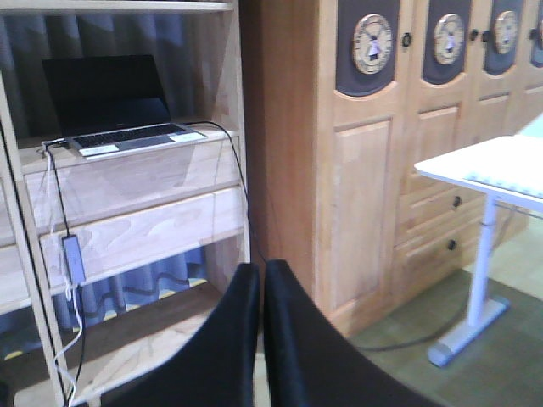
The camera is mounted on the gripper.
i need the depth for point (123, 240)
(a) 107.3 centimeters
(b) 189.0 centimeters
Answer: (a) 107.3 centimeters
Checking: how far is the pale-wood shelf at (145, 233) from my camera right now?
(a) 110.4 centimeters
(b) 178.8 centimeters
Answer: (a) 110.4 centimeters
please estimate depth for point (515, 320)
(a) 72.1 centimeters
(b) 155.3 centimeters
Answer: (b) 155.3 centimeters
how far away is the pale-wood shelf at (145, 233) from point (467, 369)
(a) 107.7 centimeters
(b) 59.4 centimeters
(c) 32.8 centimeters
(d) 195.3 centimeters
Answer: (a) 107.7 centimeters
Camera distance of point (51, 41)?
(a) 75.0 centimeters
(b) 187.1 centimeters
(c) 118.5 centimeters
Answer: (c) 118.5 centimeters
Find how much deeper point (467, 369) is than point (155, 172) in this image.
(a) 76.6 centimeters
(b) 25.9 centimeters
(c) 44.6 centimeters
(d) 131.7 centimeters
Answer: (b) 25.9 centimeters
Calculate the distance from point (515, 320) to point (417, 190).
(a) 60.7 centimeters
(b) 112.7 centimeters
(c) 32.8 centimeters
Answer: (a) 60.7 centimeters
